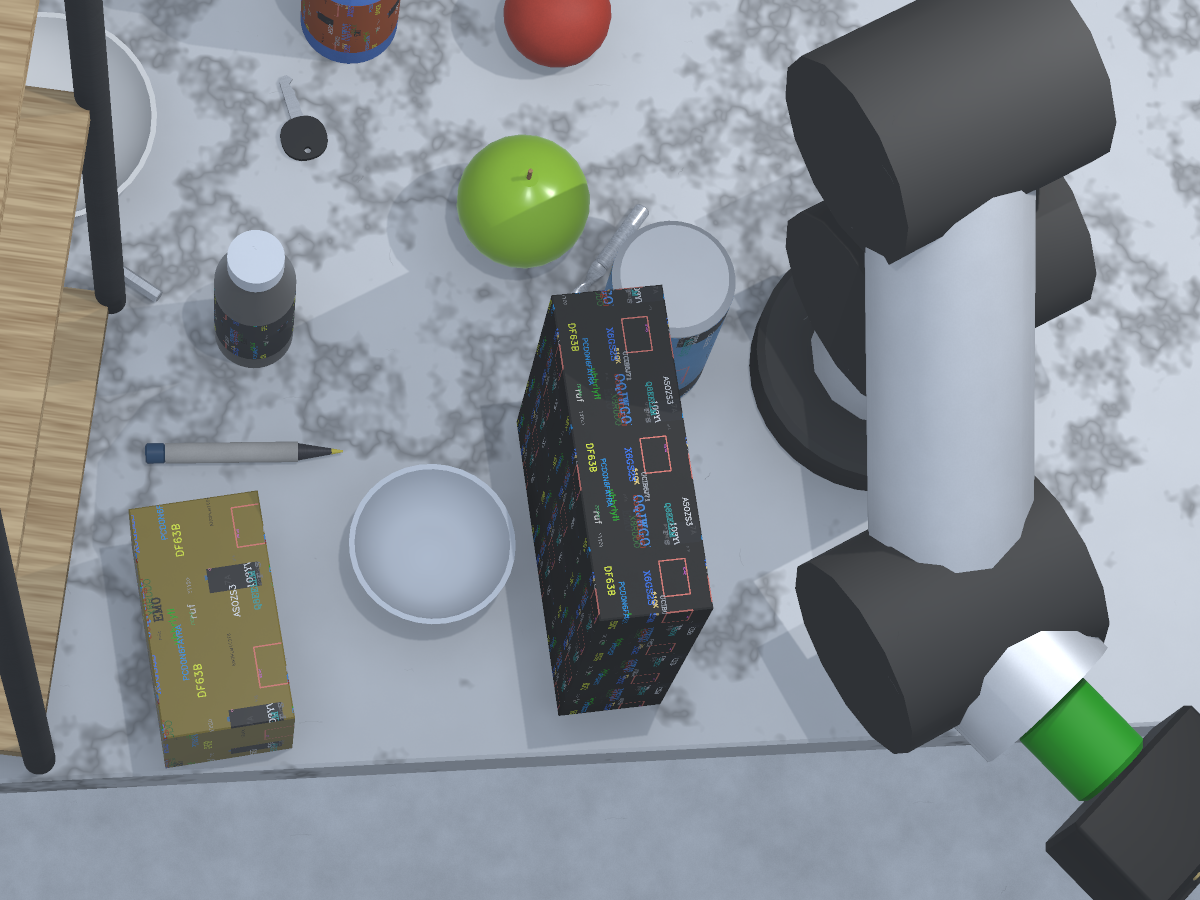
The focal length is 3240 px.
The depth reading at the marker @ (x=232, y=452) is 6 ft.
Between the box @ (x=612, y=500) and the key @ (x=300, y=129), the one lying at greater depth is the key.
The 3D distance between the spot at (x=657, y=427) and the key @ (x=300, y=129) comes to 1 ft.
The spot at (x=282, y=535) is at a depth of 6 ft.
